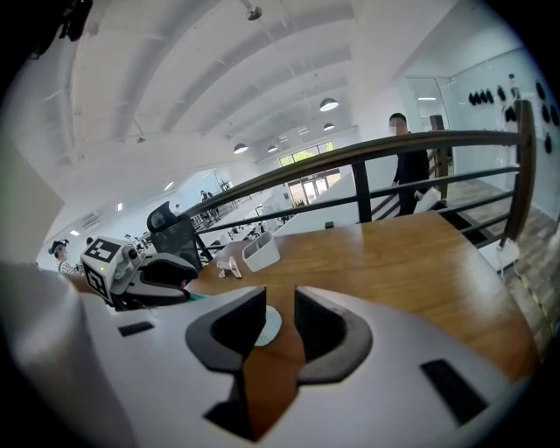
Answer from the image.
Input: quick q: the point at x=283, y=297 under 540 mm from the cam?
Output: Yes.
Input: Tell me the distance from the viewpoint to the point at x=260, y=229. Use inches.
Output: 227.2
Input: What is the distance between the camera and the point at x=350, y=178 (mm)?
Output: 1771
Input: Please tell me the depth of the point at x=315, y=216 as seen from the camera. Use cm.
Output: 232.6
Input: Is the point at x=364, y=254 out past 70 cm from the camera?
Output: No.
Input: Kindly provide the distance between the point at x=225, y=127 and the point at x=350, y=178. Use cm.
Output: 490.9
